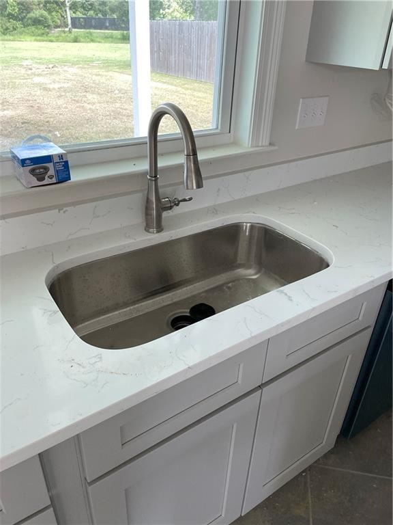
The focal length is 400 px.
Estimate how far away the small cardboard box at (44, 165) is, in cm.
98.3
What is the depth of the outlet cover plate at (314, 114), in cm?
149.4
